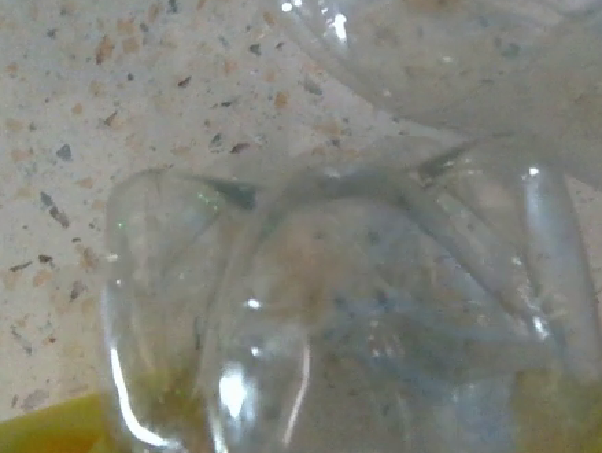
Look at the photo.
Q1. dist the spot at pixel x=506, y=21 to the speckled table seen at x=30, y=109?
A1. 3.6 in

Q2. dist the spot at pixel x=321, y=147 to the spot at pixel x=491, y=96?
A2. 1.4 in

Q3. dist the spot at pixel x=309, y=283 to the spot at pixel x=564, y=271?
A3. 2.4 in

